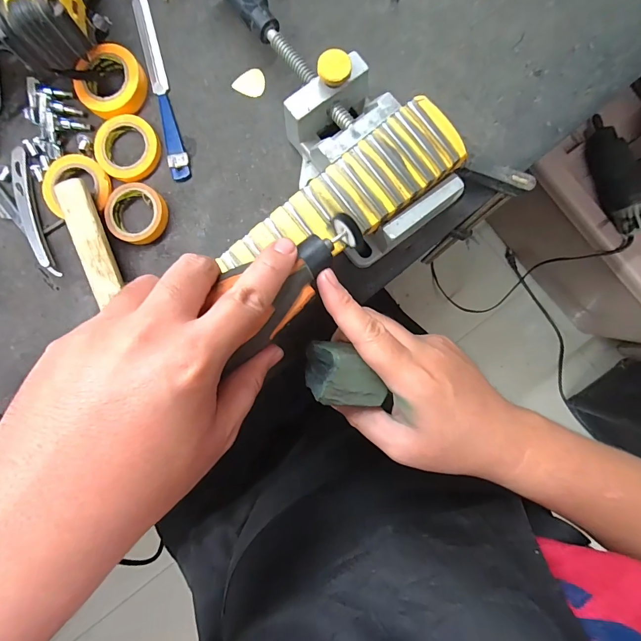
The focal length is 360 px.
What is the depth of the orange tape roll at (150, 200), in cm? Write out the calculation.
Endpoints: (104, 213), (169, 214)
Real span ≈ 5.8 cm
Span in pixels = √((169 - 104)² + (214 - 213)²) = 65 px
Distance = focal length × real span / span in pixels = 360 × 5.8 / 65 = 32.1 cm
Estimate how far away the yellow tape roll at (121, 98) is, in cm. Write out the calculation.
Endpoints: (110, 42), (110, 119)
Real span ≈ 6.9 cm
Span in pixels = 119 - 42 = 77 px
Distance = focal length × real span / span in pixels = 360 × 6.9 / 77 = 32.3 cm
